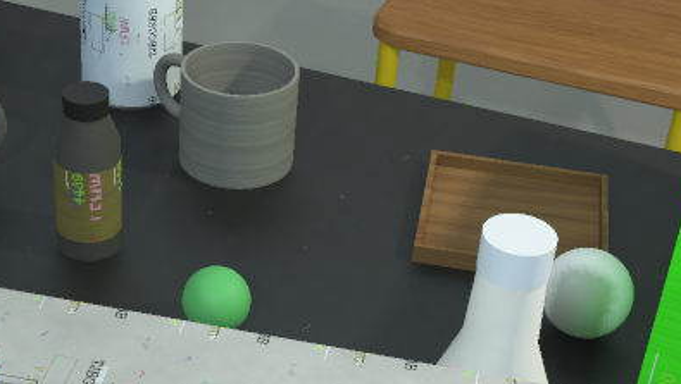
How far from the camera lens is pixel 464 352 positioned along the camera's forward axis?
58.2 cm

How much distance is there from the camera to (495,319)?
0.565 meters

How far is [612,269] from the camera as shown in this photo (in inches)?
33.58

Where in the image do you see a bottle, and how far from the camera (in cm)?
(87,174), 86.5 cm

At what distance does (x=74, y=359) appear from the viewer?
522 millimetres

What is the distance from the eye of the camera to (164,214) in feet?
3.137
